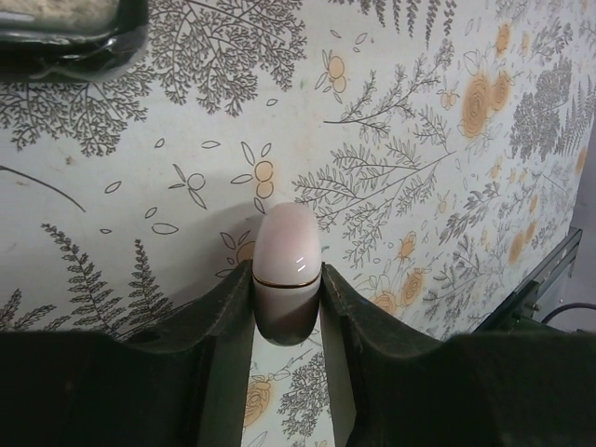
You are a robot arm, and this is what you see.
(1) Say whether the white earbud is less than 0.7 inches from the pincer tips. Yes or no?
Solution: no
